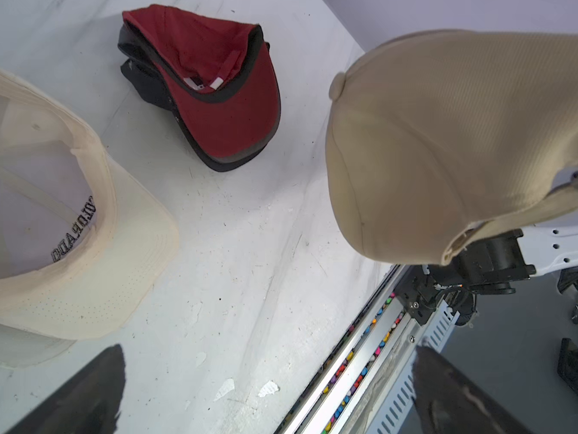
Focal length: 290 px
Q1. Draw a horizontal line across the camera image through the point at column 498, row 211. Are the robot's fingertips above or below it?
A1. In the camera image, the robot's fingertips are below the point at column 498, row 211.

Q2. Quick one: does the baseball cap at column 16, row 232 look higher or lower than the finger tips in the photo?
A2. The baseball cap at column 16, row 232 is higher in the photo.

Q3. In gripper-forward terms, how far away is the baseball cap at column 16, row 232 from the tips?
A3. Around 21.2 centimeters forward.

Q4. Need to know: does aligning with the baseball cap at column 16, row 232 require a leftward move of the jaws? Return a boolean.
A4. True

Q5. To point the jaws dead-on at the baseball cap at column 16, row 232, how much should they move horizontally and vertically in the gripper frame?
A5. It's 28.6 centimeters left and 8.9 centimeters down in the gripper's frame.

